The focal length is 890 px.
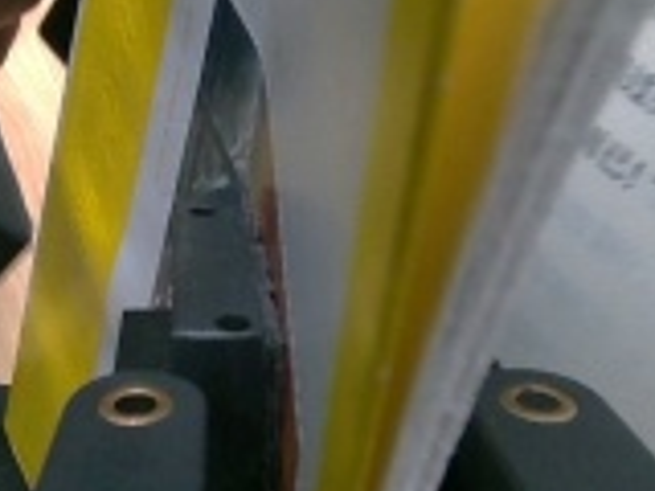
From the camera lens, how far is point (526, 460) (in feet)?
0.23

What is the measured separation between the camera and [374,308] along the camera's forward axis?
6.2 centimetres

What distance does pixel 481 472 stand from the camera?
0.231 ft

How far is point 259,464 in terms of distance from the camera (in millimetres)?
82

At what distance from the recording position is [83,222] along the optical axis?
14.2 centimetres

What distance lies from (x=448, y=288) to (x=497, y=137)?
1.0 centimetres

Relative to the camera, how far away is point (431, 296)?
58 millimetres

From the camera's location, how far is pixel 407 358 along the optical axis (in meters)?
0.06

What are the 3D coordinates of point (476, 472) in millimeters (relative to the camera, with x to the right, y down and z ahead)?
(11, 17, 71)

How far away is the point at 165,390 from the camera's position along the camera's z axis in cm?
7.0

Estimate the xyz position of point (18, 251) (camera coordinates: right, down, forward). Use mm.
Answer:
(-61, 1, 169)

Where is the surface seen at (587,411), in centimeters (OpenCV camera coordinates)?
(2.1, 1.3, 7.7)

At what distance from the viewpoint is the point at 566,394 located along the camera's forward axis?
7.9cm
